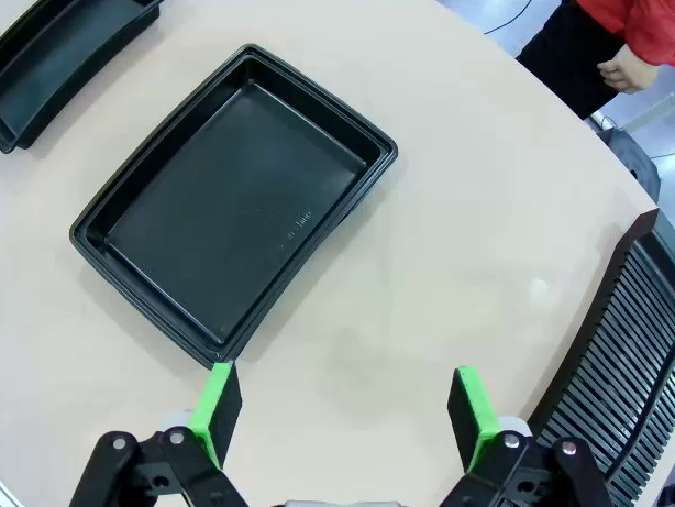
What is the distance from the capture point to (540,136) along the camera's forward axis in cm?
32.0

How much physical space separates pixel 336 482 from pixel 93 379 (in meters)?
0.186

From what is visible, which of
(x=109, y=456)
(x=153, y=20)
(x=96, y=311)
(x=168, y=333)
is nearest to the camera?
(x=109, y=456)

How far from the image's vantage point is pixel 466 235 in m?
0.290

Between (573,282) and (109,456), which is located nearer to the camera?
(109,456)

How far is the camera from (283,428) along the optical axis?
0.245 m

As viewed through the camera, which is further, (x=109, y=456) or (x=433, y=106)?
(x=433, y=106)

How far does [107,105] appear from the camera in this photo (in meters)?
0.266

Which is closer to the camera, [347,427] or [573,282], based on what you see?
[347,427]

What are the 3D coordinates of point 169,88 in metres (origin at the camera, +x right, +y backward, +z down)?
(-0.133, -0.276, -0.132)

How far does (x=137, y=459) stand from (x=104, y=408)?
0.187 m

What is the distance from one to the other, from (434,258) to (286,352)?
12.5cm

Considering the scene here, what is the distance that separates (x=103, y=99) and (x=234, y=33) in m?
0.123

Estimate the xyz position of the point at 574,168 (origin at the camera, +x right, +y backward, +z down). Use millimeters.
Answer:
(224, -321, -82)

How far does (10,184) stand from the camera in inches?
9.52

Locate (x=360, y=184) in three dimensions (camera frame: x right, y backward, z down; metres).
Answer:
(0.015, -0.254, -0.045)

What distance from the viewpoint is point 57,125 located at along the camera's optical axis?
0.842 feet

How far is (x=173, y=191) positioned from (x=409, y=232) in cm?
17.3

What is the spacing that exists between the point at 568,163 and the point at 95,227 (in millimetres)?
397

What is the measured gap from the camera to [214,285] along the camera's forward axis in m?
0.256

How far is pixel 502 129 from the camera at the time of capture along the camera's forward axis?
31.4 centimetres

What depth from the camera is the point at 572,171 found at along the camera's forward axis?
0.319 meters

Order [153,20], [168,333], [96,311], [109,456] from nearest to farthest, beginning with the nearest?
1. [109,456]
2. [168,333]
3. [96,311]
4. [153,20]
